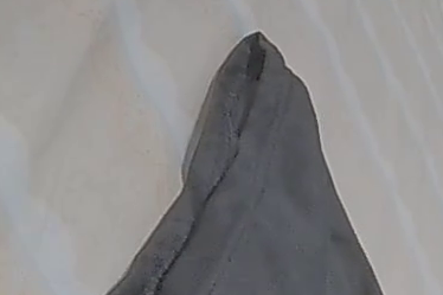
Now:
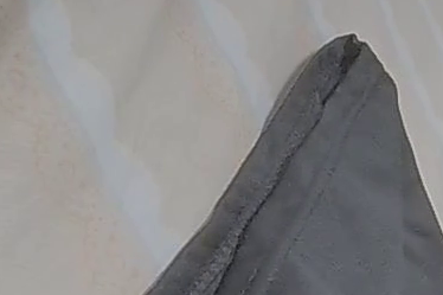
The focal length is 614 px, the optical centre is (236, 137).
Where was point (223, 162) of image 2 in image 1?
[145, 214]
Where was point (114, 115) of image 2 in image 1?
[28, 170]
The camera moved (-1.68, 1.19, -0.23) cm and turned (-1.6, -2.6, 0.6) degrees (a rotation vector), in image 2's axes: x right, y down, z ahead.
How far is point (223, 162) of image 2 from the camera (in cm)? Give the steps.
Same point in image 1: (145, 214)
Lens distortion: small
Without the rotation = (145, 214) rotated by (1.6, 2.6, -0.6) degrees = (174, 197)
Disparity in x = 174 - 223 = -49 px
Pixels from centre = 174 - 236 = -62 px
Depth = (focal length · move right - pixels from centre · move ahead) / disparity = (614 · (-1.68) - (-62) · (-0.23)) / (-49) = (-1031.52 - 14.26) / (-49) = -1045.78 / (-49) = 21.3 cm
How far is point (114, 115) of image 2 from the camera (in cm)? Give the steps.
Same point in image 1: (28, 170)
Lens distortion: too large to triangulate
Estimated depth ≈ 18.1 cm
